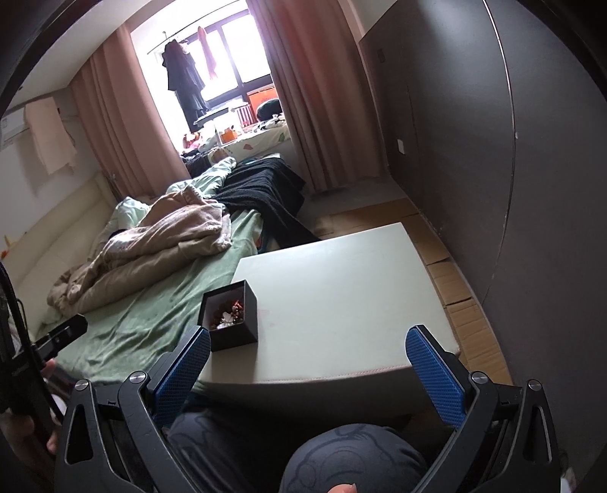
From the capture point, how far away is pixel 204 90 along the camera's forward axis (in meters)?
2.061

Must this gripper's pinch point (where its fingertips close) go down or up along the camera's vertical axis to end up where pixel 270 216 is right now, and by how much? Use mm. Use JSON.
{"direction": "up", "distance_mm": 222}

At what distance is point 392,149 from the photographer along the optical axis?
4.813ft

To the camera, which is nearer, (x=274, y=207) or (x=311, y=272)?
(x=311, y=272)

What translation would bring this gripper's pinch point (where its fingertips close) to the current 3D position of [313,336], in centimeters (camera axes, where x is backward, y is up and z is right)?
(-24.4, -8.9, 1.0)

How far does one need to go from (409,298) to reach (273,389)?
0.269m

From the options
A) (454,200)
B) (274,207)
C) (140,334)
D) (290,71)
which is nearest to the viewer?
(140,334)

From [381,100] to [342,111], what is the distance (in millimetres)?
296

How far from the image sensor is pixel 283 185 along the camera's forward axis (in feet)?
4.311

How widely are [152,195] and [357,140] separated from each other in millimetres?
1957

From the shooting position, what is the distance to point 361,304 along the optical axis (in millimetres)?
395

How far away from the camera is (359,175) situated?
69.56 inches

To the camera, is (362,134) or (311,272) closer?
(311,272)

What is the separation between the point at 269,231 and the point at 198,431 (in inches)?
32.55

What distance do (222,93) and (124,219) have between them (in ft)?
6.741

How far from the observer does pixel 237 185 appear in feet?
4.071

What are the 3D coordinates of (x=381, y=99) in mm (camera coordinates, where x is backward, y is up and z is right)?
(-1274, 1114, 519)

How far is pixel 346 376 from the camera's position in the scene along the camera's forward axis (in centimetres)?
29.8

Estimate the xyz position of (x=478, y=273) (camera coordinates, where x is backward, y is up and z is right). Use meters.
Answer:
(-0.714, -0.047, 0.652)

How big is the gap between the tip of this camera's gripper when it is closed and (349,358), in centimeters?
22.9

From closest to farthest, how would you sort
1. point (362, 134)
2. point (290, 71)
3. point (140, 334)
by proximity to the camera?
point (140, 334), point (290, 71), point (362, 134)

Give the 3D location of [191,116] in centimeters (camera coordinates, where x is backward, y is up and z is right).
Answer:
(-177.0, 141.1, -113.4)

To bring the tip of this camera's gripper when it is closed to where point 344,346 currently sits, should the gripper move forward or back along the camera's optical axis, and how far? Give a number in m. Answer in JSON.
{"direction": "forward", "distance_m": 0.213}

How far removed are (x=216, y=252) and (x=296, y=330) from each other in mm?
431

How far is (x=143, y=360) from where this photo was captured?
0.428 metres

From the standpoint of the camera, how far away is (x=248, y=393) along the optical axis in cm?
34.8

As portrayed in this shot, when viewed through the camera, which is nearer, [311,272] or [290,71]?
[311,272]
